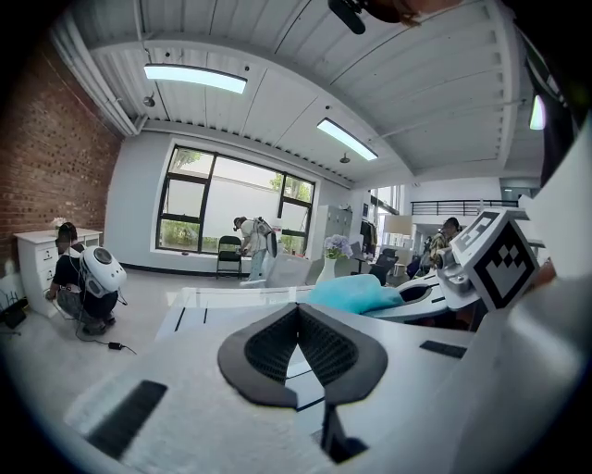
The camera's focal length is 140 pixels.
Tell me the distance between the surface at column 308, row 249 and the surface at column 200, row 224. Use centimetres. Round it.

268 centimetres

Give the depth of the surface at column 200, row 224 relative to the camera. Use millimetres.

2546 millimetres

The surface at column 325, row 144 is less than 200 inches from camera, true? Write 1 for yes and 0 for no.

1

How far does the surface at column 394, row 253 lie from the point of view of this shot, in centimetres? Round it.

245 centimetres

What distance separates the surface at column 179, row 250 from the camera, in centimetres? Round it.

238 centimetres

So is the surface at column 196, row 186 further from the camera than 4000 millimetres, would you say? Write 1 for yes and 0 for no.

0

